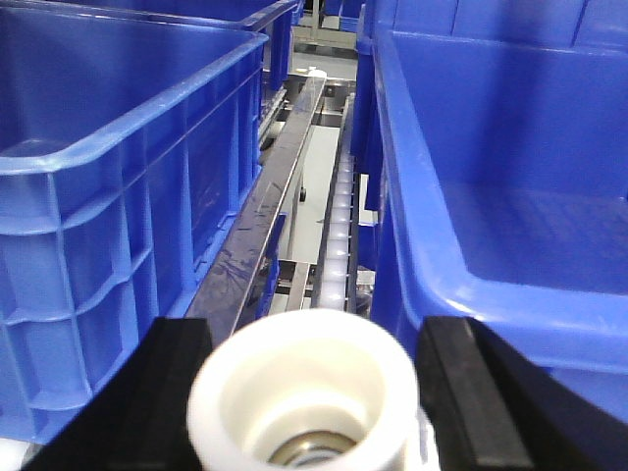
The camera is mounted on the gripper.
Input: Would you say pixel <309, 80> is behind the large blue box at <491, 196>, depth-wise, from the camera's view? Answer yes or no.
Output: Yes.
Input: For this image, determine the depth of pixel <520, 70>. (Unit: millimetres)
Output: Roughly 539 millimetres.
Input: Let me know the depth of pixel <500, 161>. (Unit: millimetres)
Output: Roughly 590 millimetres.
